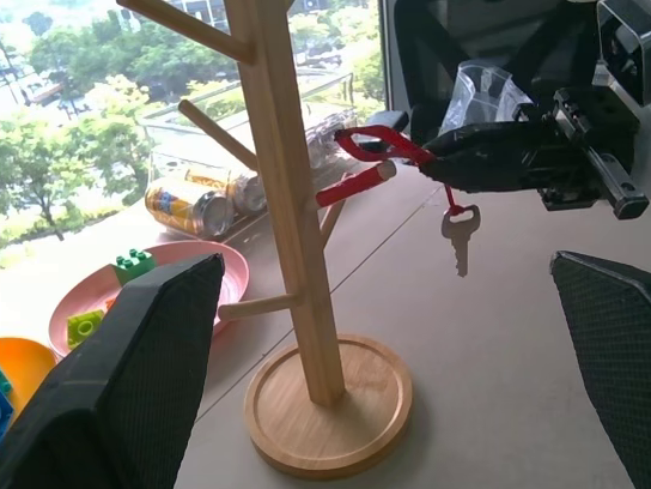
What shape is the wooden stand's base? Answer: The wooden stand's base is round, like a disc.
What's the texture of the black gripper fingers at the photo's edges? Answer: A fine, woven-looking grid texture.
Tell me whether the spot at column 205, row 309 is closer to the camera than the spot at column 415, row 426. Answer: Yes.
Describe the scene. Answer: A wooden rack with several pegs stands on a pale tabletop, and a black gripper holds a red strap with a key hanging from it near a red peg. Behind the rack are a pink plate with toy blocks and a clear container with drink cans. A window looks out on green trees.
